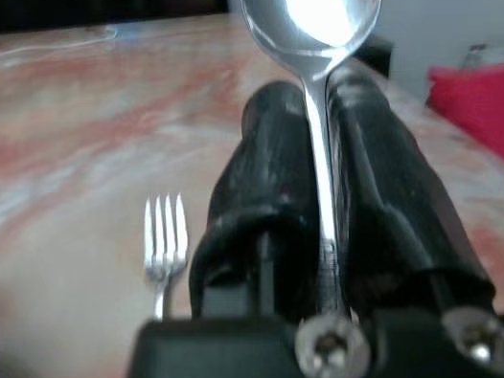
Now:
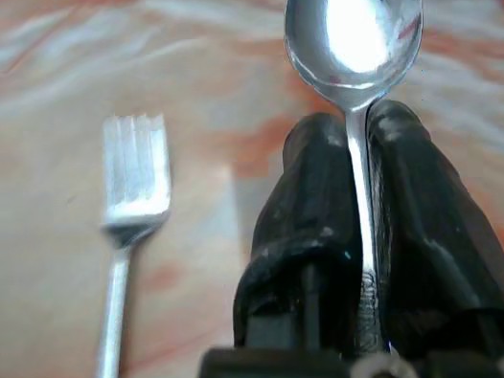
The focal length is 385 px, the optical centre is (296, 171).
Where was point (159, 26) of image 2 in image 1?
[173, 144]
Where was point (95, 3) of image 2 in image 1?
[126, 134]
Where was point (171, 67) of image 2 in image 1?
[184, 168]
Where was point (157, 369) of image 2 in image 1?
hidden
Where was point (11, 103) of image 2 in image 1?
[72, 203]
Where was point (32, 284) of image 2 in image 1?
[98, 308]
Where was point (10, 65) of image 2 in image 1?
[69, 180]
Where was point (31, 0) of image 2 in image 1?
[80, 138]
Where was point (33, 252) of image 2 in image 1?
[96, 289]
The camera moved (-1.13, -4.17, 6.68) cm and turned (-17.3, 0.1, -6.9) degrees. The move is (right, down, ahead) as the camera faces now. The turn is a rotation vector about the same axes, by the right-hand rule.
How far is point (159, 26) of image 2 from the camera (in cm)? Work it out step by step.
In image 1: (173, 144)
Lens distortion: small
With the camera's turn undone = (173, 144) rotated by (17.3, -0.1, 6.9) degrees = (175, 5)
Parallax in y = 5 - 26 = -21 px
Pixels from centre = 5 - 171 = -166 px
Depth = (focal length * move down - pixels from centre * move ahead) / parallax = (385 * (-4.17) - (-166) * 6.68) / (-21) = (-1605.45 - (-1108.88)) / (-21) = -496.57 / (-21) = 23.6 cm
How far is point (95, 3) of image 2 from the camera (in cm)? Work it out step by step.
In image 1: (126, 134)
Lens distortion: small
With the camera's turn undone = (126, 134) rotated by (17.3, -0.1, 6.9) degrees = (124, -14)
Parallax in x = 124 - 95 = 29 px
Pixels from centre = 124 - 296 = -172 px
Depth = (focal length * move right - pixels from centre * move ahead) / parallax = (385 * (-1.13) - (-172) * 6.68) / 29 = (-435.05 - (-1148.96)) / 29 = 713.91 / 29 = 24.6 cm
